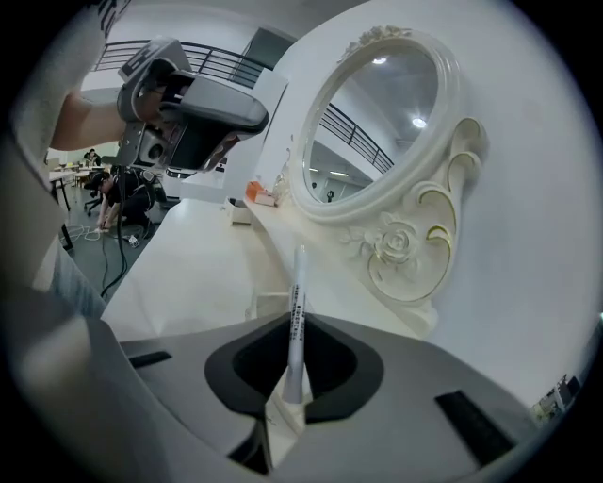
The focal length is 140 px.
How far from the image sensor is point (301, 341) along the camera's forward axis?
0.290 feet

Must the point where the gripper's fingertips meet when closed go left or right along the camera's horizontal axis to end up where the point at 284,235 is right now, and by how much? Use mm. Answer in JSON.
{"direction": "left", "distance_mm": 35}

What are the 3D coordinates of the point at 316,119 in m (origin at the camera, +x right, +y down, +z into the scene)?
(0.057, -0.468, 0.447)

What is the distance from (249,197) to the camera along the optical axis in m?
0.574

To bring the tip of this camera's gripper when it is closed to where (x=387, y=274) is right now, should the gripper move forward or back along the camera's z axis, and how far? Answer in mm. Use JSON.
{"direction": "forward", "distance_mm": 95}

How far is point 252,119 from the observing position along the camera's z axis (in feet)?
0.325

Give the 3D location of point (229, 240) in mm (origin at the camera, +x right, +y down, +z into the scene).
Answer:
(-214, -3, 397)

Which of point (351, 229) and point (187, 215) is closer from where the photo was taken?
point (351, 229)

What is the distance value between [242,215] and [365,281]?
45.6 centimetres

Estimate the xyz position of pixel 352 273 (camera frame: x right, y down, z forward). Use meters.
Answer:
(0.099, 0.061, 0.262)

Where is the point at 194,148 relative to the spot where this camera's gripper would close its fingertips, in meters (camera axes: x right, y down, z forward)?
(-0.106, -0.151, 0.007)

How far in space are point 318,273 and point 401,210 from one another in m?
0.171

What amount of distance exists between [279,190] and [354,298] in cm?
50.5

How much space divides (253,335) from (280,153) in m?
0.804

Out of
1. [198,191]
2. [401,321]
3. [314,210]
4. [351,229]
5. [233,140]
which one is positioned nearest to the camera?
[233,140]

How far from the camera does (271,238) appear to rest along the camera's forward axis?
31.3 cm

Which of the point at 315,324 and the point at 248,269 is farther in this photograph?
the point at 248,269

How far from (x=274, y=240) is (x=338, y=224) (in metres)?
0.141

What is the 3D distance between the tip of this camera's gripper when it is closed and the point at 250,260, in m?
0.268

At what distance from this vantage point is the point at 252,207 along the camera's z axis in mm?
486

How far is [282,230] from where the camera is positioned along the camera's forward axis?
14.48 inches

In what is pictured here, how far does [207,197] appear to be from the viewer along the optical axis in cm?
107.6

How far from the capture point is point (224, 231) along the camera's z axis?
432mm

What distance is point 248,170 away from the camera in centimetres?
113.0

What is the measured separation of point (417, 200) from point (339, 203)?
0.152 metres

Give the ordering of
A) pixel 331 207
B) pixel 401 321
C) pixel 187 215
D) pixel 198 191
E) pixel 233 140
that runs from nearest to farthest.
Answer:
pixel 233 140, pixel 401 321, pixel 331 207, pixel 187 215, pixel 198 191
